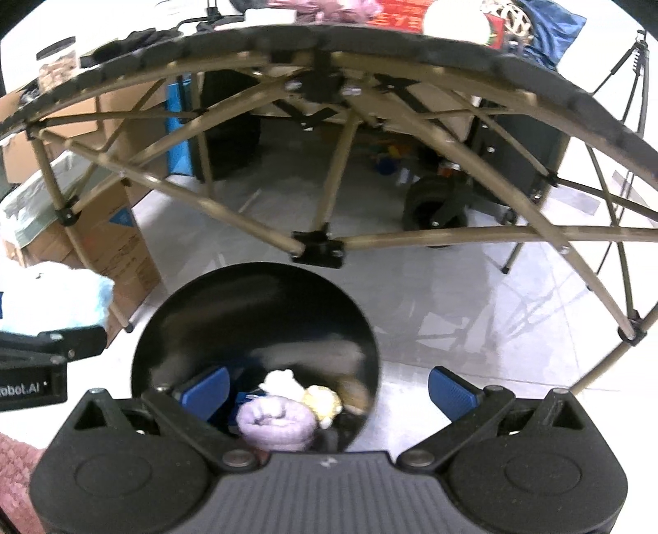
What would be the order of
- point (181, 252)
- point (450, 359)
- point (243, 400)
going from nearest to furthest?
1. point (243, 400)
2. point (450, 359)
3. point (181, 252)

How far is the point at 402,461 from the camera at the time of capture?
55 millimetres

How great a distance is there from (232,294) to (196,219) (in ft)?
1.955

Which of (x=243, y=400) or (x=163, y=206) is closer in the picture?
(x=243, y=400)

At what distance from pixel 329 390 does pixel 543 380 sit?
0.482 m

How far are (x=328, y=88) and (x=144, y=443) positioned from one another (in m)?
0.194

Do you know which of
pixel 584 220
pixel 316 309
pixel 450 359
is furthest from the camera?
pixel 584 220

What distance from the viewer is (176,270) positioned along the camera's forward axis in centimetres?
67.8

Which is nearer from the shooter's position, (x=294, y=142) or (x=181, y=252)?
(x=181, y=252)

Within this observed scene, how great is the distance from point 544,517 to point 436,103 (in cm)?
71.2

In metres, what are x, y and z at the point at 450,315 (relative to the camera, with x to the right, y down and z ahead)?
(0.261, 0.040, 0.635)

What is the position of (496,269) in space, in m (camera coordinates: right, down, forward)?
(0.446, -0.075, 0.739)

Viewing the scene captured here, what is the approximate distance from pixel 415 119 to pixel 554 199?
140.4 centimetres

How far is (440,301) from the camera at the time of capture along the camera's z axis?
658 mm

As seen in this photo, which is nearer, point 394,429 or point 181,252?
point 394,429

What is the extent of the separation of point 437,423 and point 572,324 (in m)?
0.510

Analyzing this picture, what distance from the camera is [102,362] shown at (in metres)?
0.504

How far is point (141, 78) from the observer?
16.0 cm

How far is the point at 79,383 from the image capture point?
46.4 centimetres

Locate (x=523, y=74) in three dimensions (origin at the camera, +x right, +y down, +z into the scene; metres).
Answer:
(0.067, -0.078, 0.069)

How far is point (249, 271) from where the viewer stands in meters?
0.314

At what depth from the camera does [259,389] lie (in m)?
0.431

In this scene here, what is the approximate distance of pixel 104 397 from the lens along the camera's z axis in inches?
2.75
